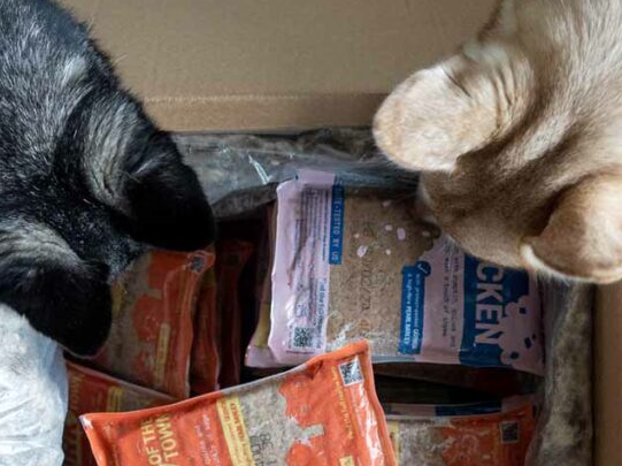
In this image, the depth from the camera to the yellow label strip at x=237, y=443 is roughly 65.3cm.
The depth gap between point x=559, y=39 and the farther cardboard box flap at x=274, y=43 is 9.6cm.
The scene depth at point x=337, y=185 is 69.4cm.
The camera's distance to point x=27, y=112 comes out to 58.1cm.
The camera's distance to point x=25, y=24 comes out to 59.8cm.
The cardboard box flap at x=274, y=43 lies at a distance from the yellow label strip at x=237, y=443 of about 25.3cm.
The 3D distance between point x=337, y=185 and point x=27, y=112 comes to 21.8cm.
